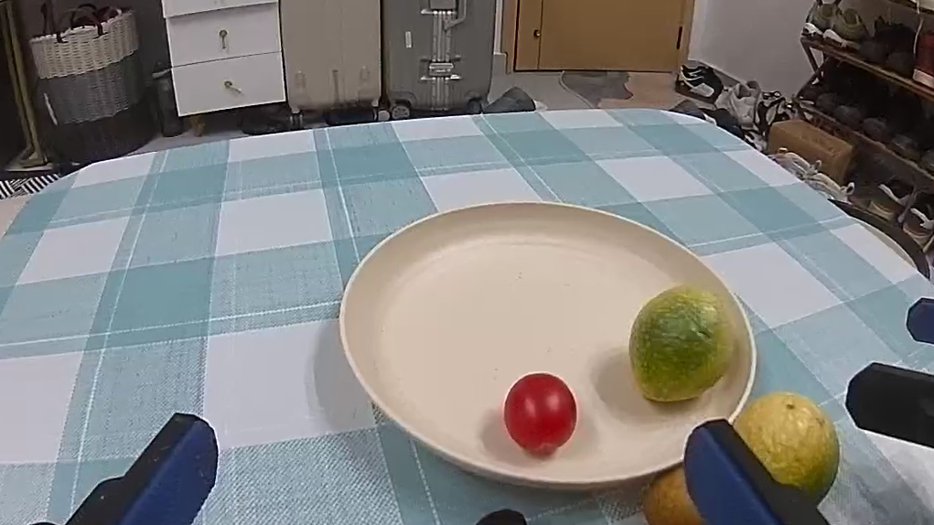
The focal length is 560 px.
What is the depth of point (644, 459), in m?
0.24
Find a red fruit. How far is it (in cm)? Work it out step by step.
Position in the image: (538, 412)
Opposite edges: (511, 439), (569, 387)
Size in the image = √((569 − 511)² + (439 − 387)²) = 78 px
True size ≈ 3.4 cm
Depth = focal length × true size / size in the image = 560 × 3.4 / 78 = 24.4 cm
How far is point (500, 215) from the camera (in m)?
0.38
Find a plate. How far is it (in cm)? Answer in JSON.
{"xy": [429, 271], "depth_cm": 35.2}
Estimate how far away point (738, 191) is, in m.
0.49
